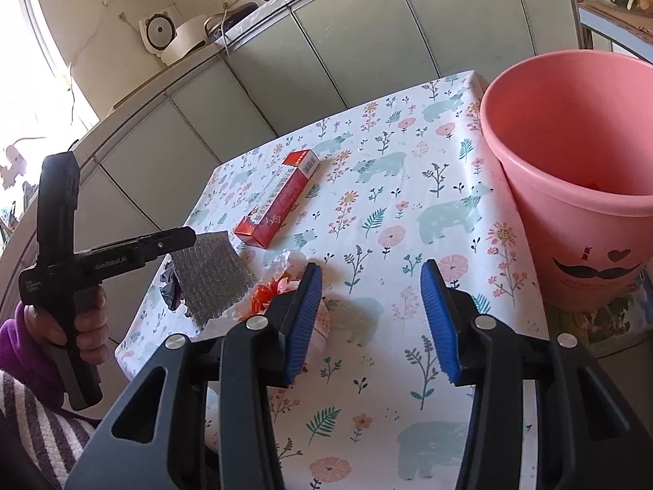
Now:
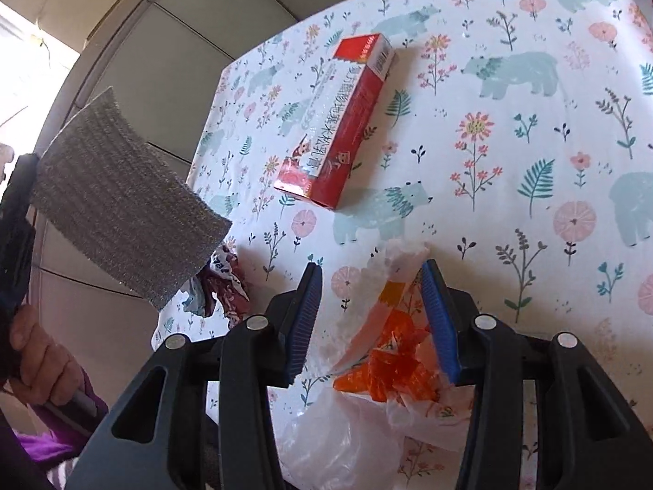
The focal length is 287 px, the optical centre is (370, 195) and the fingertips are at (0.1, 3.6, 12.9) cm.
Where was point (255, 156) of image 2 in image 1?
[227, 224]
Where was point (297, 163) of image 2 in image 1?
[249, 219]
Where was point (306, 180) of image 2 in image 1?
[251, 226]
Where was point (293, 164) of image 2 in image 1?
[247, 220]
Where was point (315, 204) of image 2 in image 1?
[256, 245]
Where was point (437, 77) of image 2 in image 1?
[336, 175]
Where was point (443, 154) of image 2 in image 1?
[328, 214]
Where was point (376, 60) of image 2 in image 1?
[305, 165]
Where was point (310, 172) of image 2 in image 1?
[254, 222]
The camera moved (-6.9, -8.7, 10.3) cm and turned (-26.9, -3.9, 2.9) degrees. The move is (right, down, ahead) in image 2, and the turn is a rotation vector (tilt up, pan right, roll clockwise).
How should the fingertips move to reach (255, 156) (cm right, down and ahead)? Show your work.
Match in image 1: (227, 224)
Lens distortion: too large to triangulate
Depth by eye ≈ 26.4 cm
Right of the camera ≈ -11.3 cm
Down from the camera ≈ -3.9 cm
Offset = (right, down, depth) - fingertips = (-11.3, -3.9, 26.4) - (0.1, 3.6, 12.9) = (-11.4, -7.5, 13.5) cm
Between the fingers? no
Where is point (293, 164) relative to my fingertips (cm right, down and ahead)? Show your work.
Match in image 1: (247, 220)
Lens distortion: small
Without the rotation = (247, 220) rotated by (26.9, 3.9, -2.9) degrees = (260, 87)
Shift in y = 87 - 164 = -77 px
Pixels from centre = 87 - 195 = -108 px
Depth = (focal length × move down - pixels from centre × move ahead) / shift = (287 × (-8.7) - (-108) × 10.3) / (-77) = (-2496.9 - (-1112.4)) / (-77) = -1384.5 / (-77) = 18.0 cm
Right of the camera = (x - centre x) × depth / focal length = (293 - 370) × 18.0 / 287 = -4.8 cm
Down from the camera = (y - centre y) × depth / focal length = (164 - 195) × 18.0 / 287 = -1.9 cm
Offset = (right, down, depth) - fingertips = (-4.8, -1.9, 18.0) - (0.1, 3.6, 12.9) = (-4.9, -5.5, 5.1) cm
Between the fingers? no
